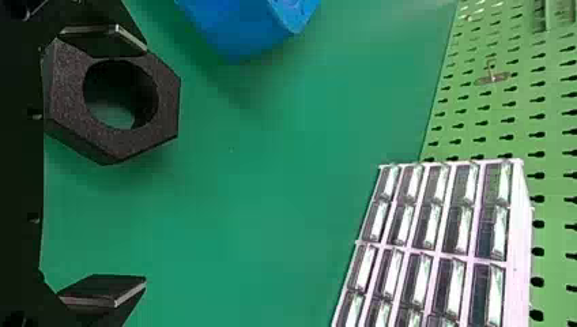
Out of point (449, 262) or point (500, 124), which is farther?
point (500, 124)

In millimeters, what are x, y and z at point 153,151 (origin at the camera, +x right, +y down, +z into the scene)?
(-126, -13, 270)

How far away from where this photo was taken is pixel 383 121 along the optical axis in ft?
1.947

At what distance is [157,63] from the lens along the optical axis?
228 millimetres

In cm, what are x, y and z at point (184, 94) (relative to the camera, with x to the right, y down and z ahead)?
(-10.6, -7.2, 29.4)

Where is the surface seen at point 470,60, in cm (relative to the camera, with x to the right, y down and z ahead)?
(50.9, -29.8, 82.2)

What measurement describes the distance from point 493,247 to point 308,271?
243mm

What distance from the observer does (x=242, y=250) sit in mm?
340

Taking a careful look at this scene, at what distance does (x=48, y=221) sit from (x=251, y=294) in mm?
217

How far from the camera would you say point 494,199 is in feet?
1.326

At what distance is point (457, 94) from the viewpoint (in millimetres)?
767

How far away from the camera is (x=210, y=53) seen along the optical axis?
1.037 ft

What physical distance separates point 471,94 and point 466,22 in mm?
353

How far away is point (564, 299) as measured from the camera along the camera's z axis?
0.419m

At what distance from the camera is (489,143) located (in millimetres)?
631

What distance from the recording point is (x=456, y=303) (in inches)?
14.17

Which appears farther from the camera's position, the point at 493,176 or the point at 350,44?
the point at 350,44

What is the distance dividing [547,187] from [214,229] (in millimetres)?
575

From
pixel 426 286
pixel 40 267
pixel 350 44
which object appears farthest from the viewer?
pixel 350 44

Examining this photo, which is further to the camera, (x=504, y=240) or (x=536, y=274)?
(x=536, y=274)

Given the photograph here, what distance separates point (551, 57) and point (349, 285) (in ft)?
2.301

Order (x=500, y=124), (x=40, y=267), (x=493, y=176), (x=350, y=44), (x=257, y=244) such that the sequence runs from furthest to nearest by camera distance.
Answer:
1. (x=500, y=124)
2. (x=350, y=44)
3. (x=493, y=176)
4. (x=257, y=244)
5. (x=40, y=267)

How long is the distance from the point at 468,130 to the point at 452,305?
467mm
